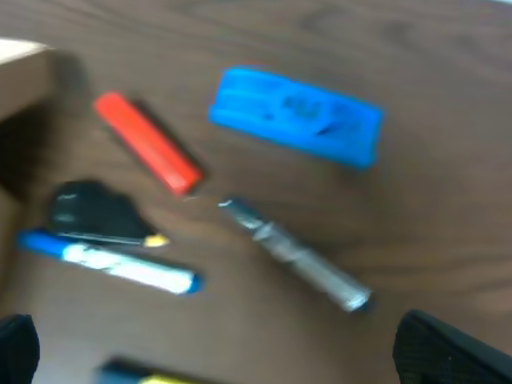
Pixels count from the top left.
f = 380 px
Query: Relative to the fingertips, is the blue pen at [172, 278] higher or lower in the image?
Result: Higher
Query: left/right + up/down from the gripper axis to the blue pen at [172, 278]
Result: Left 3.0 centimetres; down 9.8 centimetres
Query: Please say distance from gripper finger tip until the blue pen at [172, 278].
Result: Approximately 19.0 centimetres
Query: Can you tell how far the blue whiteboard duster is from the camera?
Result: Approximately 32.3 centimetres
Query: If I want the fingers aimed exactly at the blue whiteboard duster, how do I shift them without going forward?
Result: Right 5.7 centimetres; up 0.8 centimetres
